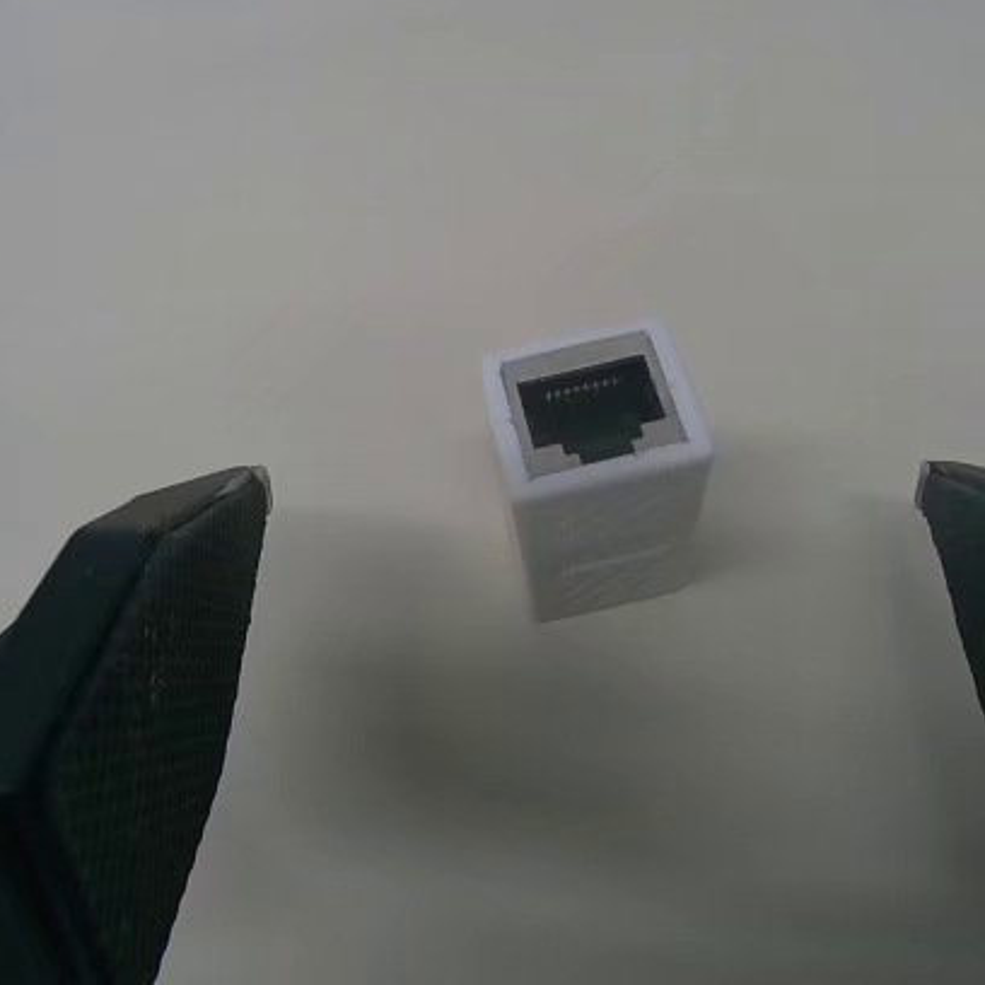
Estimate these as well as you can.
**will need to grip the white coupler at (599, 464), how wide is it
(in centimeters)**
Approx. 2.0 centimeters

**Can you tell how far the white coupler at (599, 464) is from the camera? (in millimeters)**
Approx. 93 millimeters

